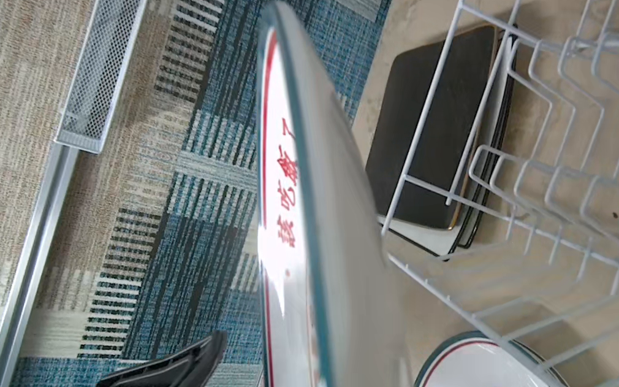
How far is the surface at x=373, y=340 from me, looking through this camera? A rough figure will do. -> 7 cm
I need to know: is the surface at x=128, y=9 nearer the camera than the surface at x=33, y=375 is? -> yes
In this image, is the surface at x=103, y=86 over 30 cm away from the camera? -> yes
Estimate the distance that separates the surface at x=33, y=375 and the surface at x=103, y=86. A rough figure will do. -> 45 cm
